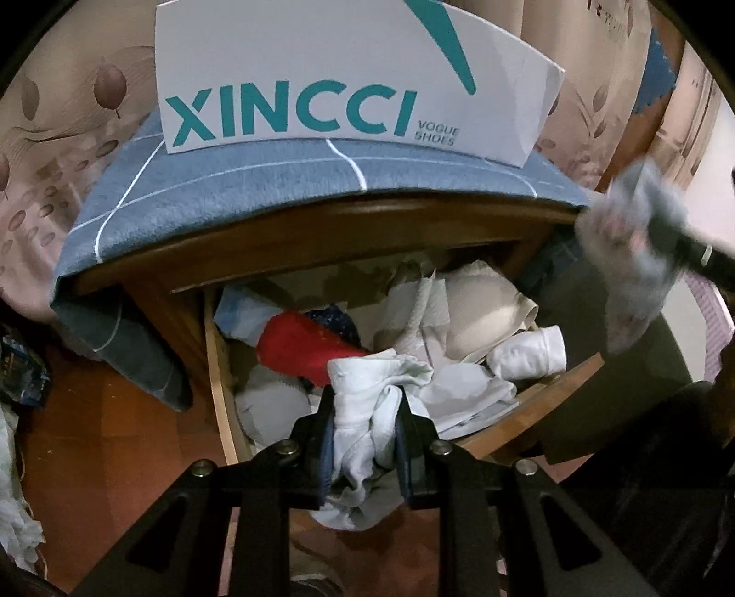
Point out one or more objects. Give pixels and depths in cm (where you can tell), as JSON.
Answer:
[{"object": "reddish floor", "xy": [115, 436]}, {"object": "white XINCCI shoe box", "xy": [349, 78], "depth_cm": 12.4}, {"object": "blue checked cloth", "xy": [229, 188], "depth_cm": 10.7}, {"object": "wooden drawer", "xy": [220, 367], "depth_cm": 22.8}]

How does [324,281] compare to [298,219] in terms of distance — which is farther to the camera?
[324,281]

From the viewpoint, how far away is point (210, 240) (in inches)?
4.34

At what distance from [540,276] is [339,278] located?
0.284 meters

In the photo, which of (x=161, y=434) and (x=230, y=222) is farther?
(x=161, y=434)

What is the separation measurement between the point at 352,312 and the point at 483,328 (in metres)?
0.160

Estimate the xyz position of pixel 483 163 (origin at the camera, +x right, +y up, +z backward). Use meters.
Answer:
(0.093, 0.117, -0.178)

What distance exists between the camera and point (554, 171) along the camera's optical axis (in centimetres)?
23.0

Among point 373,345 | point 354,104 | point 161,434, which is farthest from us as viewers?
point 161,434

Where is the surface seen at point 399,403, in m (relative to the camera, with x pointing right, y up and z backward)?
(0.015, -0.034, -0.105)

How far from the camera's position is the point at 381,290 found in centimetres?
37.6

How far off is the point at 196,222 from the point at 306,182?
0.166ft

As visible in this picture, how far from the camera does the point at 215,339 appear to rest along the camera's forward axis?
23.7cm

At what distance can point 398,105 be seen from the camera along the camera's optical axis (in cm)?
14.6

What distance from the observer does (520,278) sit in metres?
0.367

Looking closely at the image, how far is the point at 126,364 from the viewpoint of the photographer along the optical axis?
0.578 ft

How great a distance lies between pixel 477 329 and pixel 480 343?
1.6cm

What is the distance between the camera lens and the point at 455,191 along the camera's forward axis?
133mm
